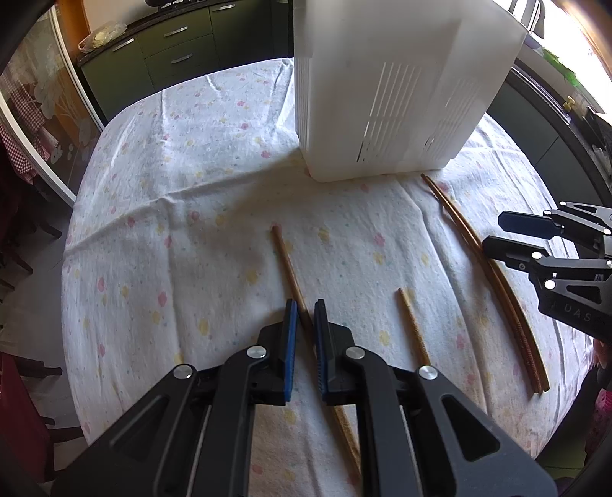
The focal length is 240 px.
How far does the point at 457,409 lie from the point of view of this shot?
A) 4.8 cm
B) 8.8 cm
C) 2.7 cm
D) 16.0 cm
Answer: A) 4.8 cm
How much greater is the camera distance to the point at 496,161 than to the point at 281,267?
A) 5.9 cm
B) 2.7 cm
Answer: A) 5.9 cm
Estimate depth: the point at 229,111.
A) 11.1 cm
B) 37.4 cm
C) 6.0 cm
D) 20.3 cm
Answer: D) 20.3 cm
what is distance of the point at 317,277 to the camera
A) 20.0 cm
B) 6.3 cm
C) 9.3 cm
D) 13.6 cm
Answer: D) 13.6 cm
